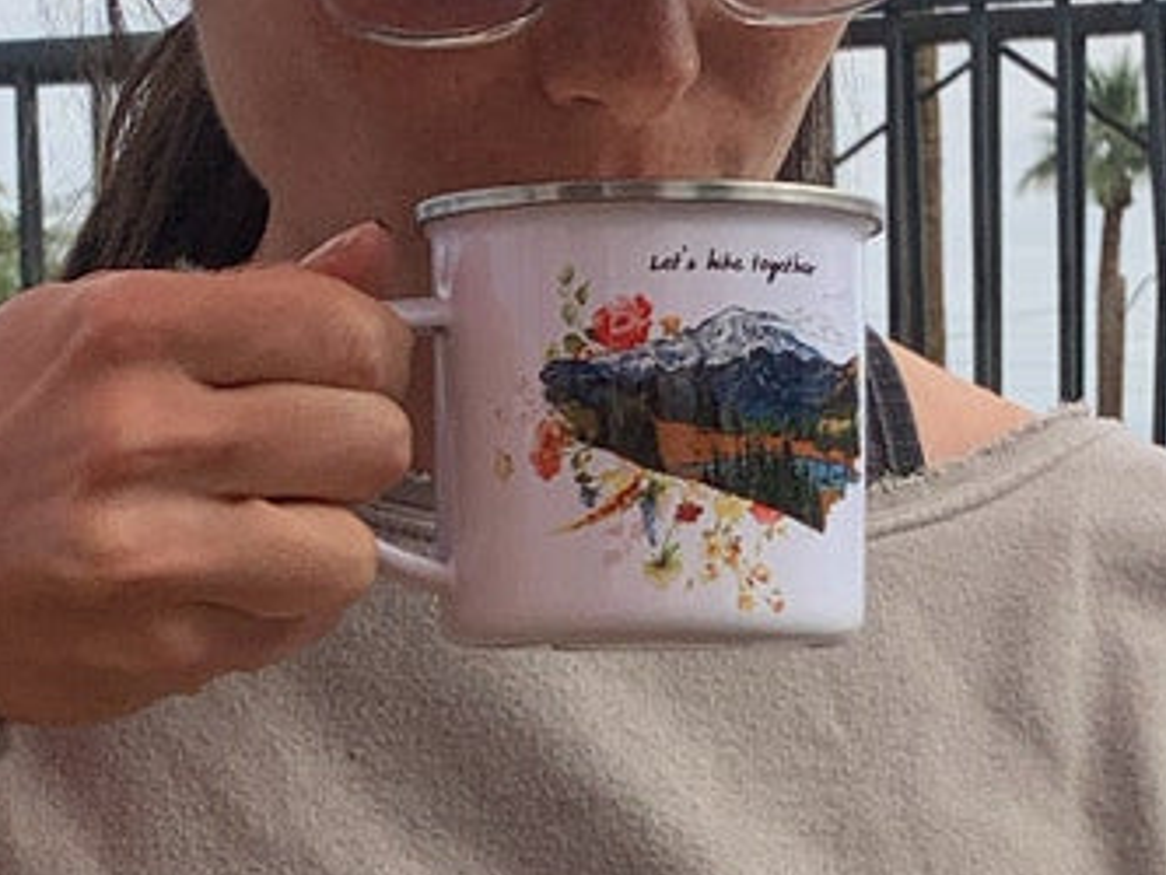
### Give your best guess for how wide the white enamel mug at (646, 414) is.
Just about 7.9 cm.

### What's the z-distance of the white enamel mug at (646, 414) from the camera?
95.0 cm.

